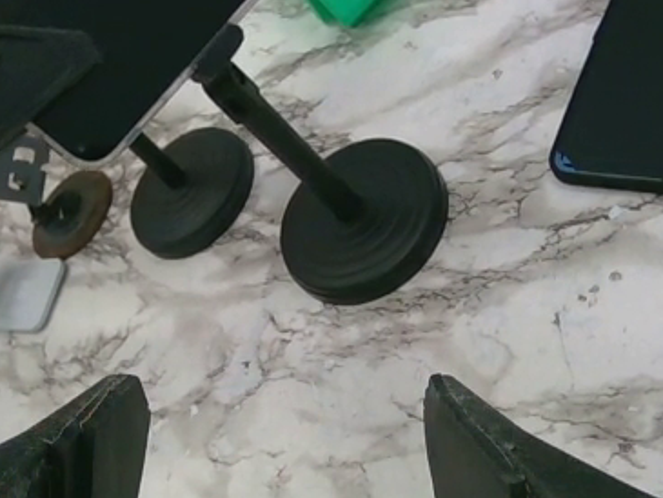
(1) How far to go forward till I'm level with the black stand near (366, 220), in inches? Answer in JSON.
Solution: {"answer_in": 9.3}
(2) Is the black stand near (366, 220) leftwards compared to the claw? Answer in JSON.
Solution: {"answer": false}
